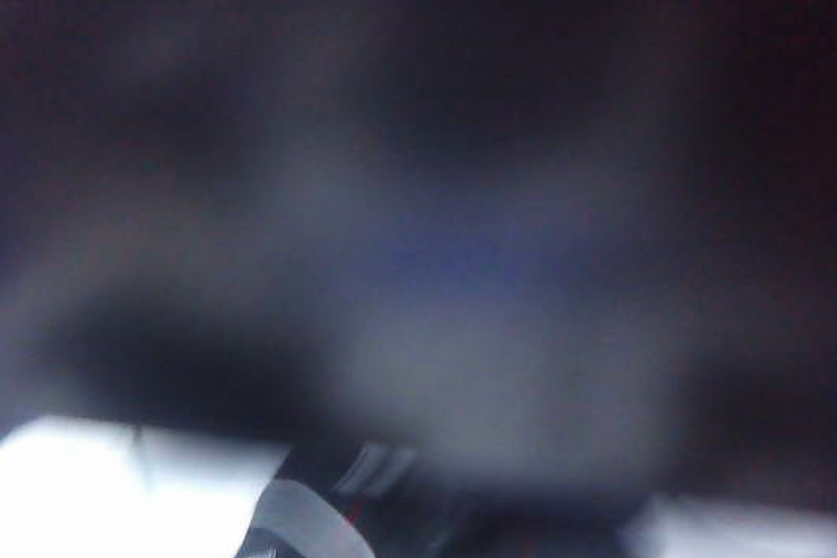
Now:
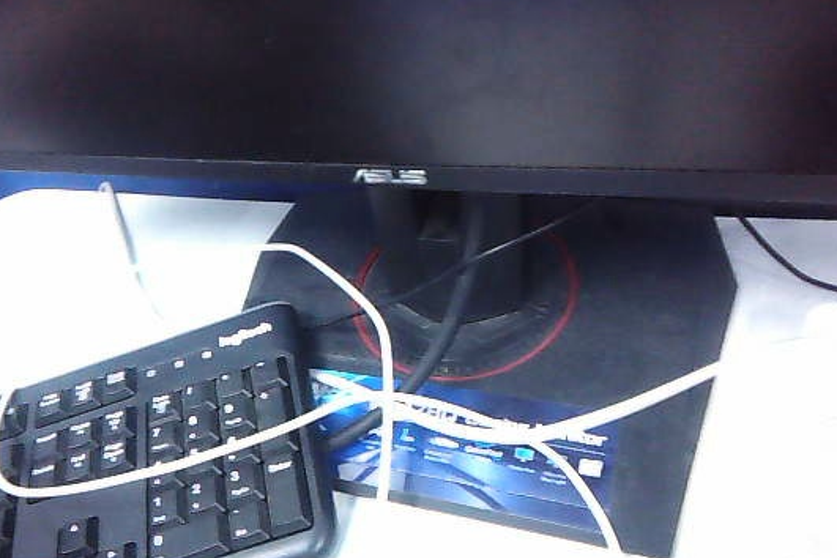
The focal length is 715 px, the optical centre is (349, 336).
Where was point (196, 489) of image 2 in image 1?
out of view
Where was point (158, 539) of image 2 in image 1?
out of view
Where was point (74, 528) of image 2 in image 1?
out of view
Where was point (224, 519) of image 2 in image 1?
out of view
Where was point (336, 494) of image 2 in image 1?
out of view
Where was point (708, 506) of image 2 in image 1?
out of view
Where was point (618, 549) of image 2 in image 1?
out of view
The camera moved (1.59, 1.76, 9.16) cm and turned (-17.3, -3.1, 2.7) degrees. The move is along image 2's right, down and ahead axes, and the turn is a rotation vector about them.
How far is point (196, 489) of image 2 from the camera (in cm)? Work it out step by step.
In image 1: out of view, so can't triangulate
Depth ≈ 32.6 cm
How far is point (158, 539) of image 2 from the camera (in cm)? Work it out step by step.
In image 1: out of view, so can't triangulate
Depth ≈ 31.6 cm
